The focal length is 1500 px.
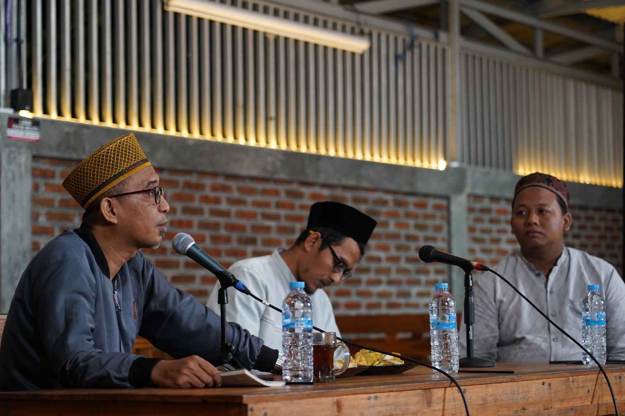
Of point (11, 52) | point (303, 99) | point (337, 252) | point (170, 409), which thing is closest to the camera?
point (170, 409)

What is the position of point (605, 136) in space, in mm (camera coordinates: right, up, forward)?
(2588, 636, 13275)

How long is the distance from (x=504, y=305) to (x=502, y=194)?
5.68 meters

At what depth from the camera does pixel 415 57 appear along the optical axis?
36.5 ft

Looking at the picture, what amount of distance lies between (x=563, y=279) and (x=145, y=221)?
2432 millimetres

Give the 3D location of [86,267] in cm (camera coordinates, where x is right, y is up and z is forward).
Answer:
(-58, -15, 386)

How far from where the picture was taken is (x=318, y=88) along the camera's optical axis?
399 inches

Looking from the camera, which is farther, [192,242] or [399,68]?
[399,68]

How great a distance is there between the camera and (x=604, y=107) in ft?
43.7

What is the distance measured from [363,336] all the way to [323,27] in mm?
2119

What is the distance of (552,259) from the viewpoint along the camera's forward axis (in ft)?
20.4

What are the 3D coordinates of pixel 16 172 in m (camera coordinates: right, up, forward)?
(-1.53, 0.19, 7.79)

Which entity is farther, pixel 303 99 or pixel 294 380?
pixel 303 99

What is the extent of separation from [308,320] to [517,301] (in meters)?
2.38

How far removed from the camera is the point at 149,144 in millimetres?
8494

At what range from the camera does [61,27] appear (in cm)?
817

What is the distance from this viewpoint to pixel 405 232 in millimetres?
10804

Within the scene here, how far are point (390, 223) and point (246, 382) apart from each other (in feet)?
24.2

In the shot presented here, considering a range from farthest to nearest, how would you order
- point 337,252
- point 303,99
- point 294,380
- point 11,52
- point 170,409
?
point 303,99
point 11,52
point 337,252
point 294,380
point 170,409

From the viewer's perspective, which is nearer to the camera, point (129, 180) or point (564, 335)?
point (129, 180)

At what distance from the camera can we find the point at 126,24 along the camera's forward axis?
8.76 m

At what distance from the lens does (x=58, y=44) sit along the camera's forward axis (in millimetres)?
8273

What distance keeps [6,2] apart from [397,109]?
3.81m
